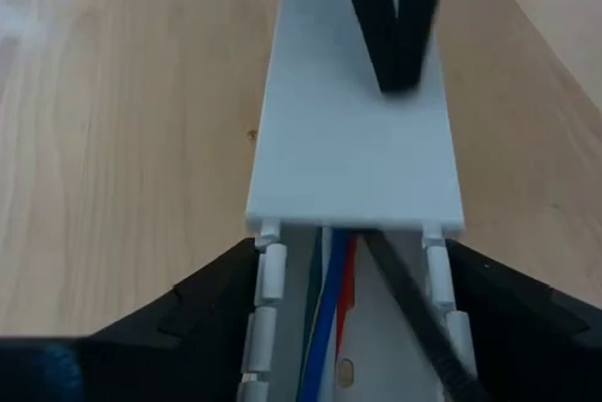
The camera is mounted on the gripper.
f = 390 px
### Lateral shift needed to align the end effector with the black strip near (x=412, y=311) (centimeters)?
right by 1.1 centimeters

